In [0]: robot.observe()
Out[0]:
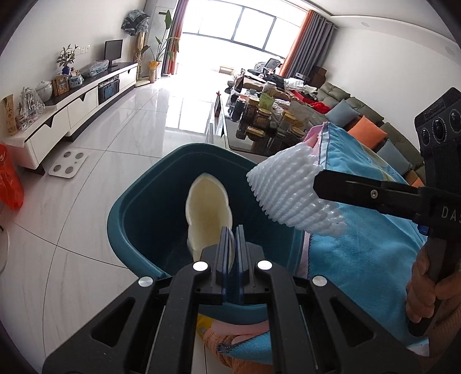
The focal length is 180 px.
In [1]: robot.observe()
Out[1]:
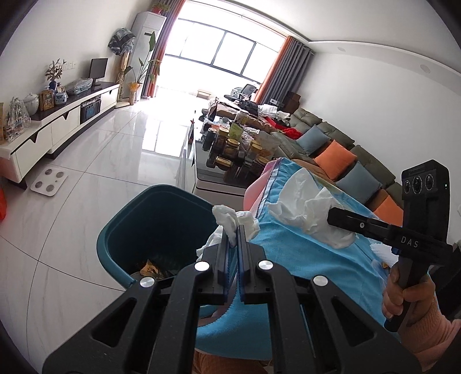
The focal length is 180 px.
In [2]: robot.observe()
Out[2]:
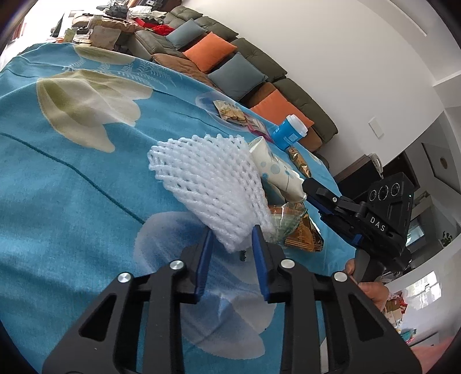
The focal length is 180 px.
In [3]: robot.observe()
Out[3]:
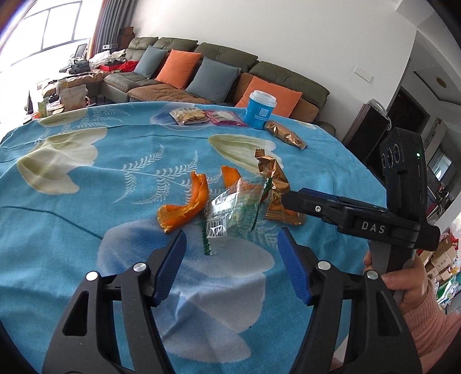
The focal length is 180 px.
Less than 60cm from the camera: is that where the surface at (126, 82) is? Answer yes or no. no
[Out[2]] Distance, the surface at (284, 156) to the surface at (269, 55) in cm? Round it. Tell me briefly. About 169cm, straight-line.
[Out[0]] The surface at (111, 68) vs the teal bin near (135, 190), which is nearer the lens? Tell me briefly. That's the teal bin near (135, 190).
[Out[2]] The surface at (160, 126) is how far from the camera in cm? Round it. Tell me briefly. Maybe 18cm.
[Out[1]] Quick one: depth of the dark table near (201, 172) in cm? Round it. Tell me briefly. Roughly 92cm.
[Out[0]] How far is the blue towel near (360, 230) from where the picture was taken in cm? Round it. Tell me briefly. The depth is 15cm.
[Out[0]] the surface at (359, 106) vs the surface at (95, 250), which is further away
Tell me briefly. The surface at (359, 106), I'd say.
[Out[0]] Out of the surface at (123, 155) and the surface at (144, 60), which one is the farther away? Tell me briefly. It would be the surface at (144, 60).
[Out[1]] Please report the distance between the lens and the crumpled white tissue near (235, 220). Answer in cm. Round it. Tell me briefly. It's about 13cm away.
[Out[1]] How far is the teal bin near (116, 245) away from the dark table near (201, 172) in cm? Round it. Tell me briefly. Somewhere around 72cm.
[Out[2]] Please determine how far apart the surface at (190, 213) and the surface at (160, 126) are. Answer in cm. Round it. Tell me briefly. The distance is about 10cm.
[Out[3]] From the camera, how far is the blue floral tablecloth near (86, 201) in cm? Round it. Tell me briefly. The blue floral tablecloth near (86, 201) sits about 13cm away.
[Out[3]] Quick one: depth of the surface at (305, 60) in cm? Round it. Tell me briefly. Roughly 120cm from the viewpoint.
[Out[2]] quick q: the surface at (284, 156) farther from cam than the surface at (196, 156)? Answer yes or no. yes
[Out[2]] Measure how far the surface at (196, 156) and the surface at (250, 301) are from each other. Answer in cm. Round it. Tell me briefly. 13cm
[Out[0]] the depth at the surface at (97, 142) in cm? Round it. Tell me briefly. Roughly 109cm from the viewpoint.
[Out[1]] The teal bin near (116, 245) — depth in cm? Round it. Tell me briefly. Around 21cm.
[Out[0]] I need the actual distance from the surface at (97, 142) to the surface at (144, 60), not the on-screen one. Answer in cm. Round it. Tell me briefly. About 202cm.
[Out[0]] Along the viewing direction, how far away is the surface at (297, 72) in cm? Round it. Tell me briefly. It's 289cm away.
